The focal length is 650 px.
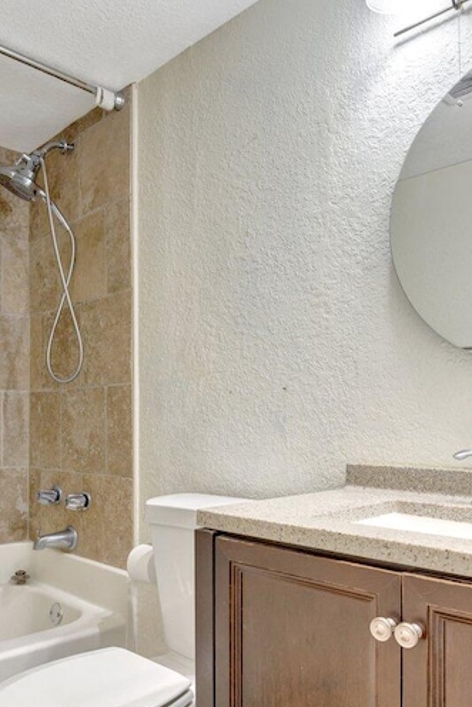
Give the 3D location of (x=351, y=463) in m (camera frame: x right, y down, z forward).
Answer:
(0.27, 0.27, 1.54)

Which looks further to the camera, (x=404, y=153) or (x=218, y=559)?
(x=404, y=153)

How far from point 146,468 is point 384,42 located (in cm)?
144

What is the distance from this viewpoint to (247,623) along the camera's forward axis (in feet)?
3.48

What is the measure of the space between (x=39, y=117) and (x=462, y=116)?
1.76 metres

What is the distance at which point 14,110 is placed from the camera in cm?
248

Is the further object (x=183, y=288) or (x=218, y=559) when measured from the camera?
(x=183, y=288)

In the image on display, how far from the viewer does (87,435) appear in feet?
8.02

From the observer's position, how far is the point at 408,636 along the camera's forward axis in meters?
0.83

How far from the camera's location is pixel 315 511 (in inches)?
45.3

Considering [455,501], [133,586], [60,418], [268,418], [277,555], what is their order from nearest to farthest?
1. [277,555]
2. [455,501]
3. [268,418]
4. [133,586]
5. [60,418]

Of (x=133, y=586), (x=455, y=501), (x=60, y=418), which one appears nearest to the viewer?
(x=455, y=501)

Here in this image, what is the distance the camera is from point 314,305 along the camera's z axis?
5.47 feet

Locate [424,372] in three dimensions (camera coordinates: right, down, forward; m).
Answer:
(0.41, 0.05, 1.44)

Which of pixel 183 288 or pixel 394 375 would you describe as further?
pixel 183 288

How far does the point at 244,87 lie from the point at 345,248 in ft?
2.13

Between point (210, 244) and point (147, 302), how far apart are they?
0.37 meters

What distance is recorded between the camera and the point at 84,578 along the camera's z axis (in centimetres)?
236

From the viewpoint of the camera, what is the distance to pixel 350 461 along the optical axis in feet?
5.10

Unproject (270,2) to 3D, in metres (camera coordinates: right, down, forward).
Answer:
(0.09, -0.98, 1.85)

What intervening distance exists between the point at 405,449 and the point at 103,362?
1.30 metres

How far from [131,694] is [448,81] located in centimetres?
148

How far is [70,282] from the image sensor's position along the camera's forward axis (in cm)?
260
